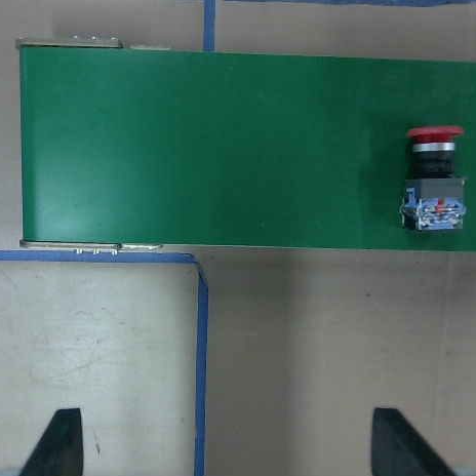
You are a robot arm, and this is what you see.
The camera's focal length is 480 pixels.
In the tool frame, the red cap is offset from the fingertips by 6.9 in right, 4.8 in up and 8.9 in forward.
